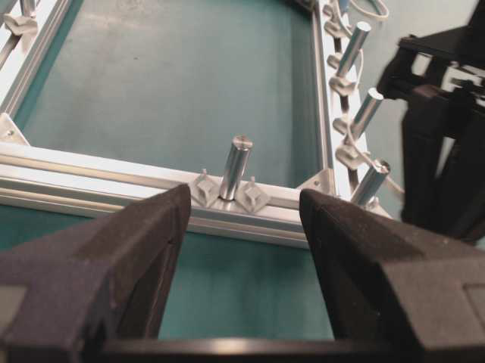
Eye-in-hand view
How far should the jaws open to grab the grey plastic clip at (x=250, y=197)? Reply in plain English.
1.9 centimeters or so.
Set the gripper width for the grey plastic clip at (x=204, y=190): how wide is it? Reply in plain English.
It's about 2.0 centimeters across.
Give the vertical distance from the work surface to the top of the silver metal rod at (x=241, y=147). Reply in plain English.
It reaches 8.1 centimeters.
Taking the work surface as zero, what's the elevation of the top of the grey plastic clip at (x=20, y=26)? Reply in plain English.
It reaches 3.4 centimeters.
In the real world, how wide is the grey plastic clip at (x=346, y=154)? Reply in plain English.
Around 2.2 centimeters, I'd say.
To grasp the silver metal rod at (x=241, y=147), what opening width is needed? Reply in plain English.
The silver metal rod at (x=241, y=147): about 1.2 centimeters.
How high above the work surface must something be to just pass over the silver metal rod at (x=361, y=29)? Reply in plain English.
Its top is 8.1 centimeters up.
